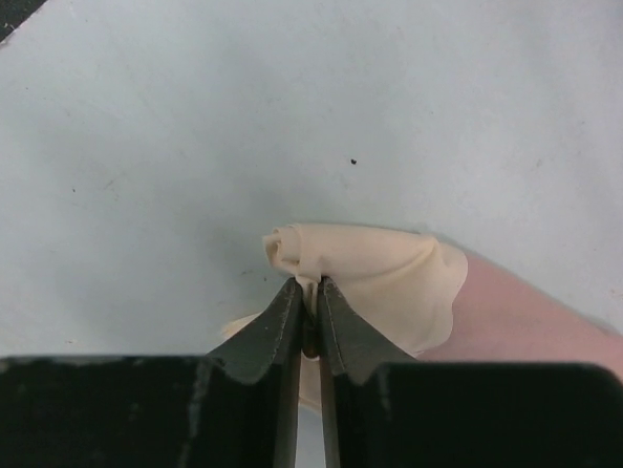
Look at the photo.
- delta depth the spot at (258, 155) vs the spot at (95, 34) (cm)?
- 2.5 cm.
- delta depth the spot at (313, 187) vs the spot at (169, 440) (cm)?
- 11.4 cm.
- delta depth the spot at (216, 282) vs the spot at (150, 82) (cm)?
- 2.7 cm.
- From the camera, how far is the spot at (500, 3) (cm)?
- 14.4 cm.
